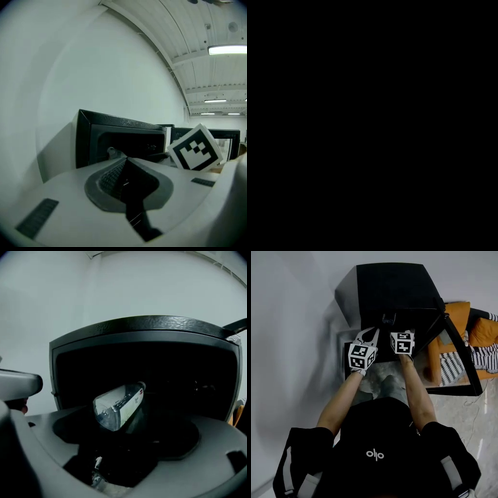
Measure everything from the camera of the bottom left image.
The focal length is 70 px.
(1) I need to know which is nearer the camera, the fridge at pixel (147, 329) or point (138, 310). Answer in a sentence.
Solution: The fridge at pixel (147, 329) is closer to the camera.
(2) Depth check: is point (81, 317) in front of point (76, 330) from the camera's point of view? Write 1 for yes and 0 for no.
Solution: 0
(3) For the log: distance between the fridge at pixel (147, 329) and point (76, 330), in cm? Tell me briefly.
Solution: Roughly 9.2 centimeters in a straight line.
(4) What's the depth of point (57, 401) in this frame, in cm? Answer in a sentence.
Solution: It's 12.6 centimeters away.
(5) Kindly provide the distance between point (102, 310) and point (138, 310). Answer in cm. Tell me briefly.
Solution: Approximately 24.2 centimeters.
